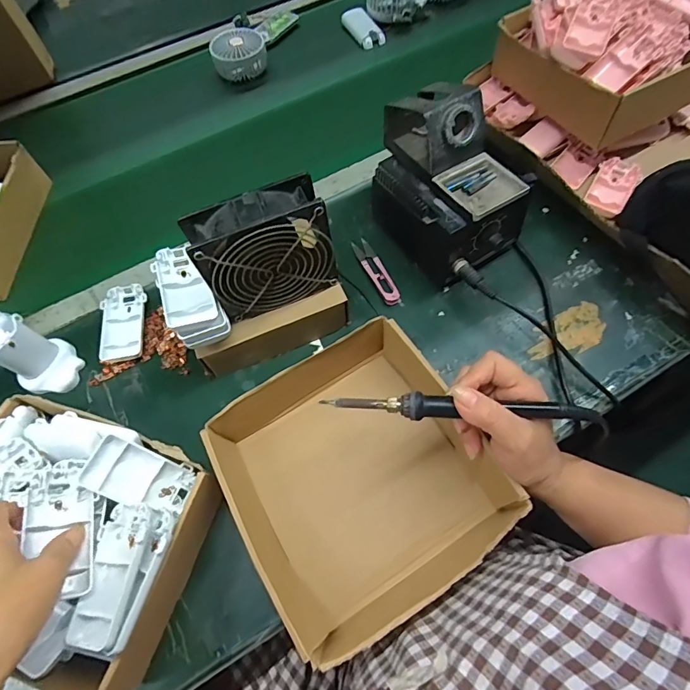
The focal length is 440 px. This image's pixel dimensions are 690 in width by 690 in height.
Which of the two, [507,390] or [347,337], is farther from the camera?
[347,337]

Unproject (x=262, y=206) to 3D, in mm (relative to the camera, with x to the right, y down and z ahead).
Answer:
(-68, -113, 359)

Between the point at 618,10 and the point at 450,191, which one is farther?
the point at 618,10

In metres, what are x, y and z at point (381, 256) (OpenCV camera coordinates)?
(0.045, -0.108, 0.536)

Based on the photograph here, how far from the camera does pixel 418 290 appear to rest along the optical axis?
20.39 inches

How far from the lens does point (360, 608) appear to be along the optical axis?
0.382m

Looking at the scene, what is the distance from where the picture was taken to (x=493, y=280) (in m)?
0.514

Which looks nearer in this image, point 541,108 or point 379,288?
point 379,288

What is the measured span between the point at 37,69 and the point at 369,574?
901 millimetres

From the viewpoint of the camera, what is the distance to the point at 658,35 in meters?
0.495

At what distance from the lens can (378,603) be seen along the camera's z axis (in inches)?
15.23

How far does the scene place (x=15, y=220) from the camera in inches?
22.42

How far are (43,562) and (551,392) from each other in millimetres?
453

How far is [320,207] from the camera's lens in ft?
1.187

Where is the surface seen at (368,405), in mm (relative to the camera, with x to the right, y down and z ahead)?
(19, 49, 356)

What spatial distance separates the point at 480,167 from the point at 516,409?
10.58 inches

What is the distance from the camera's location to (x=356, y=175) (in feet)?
1.934

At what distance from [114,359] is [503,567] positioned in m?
0.434

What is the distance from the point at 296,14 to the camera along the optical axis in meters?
0.794

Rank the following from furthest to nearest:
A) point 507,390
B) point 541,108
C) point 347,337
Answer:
point 541,108, point 347,337, point 507,390

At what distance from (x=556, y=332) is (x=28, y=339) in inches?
21.92

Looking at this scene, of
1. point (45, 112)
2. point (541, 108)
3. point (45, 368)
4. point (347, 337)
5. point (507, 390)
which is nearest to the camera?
point (507, 390)

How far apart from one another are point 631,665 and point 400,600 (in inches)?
8.30
